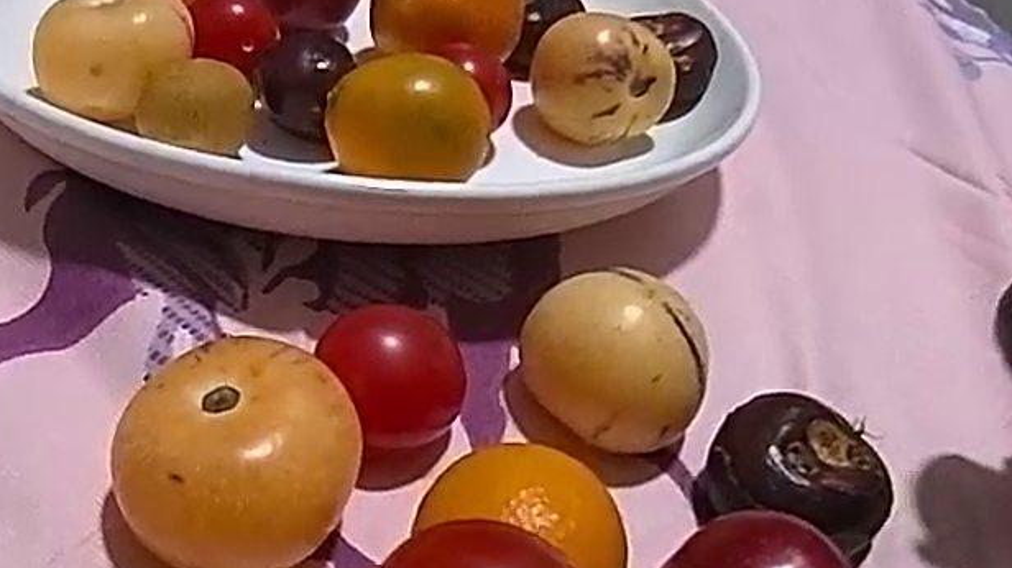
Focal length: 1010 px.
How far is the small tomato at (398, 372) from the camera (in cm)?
19.4
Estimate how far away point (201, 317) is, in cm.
20.9
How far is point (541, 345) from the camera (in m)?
0.206
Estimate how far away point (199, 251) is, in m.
0.228
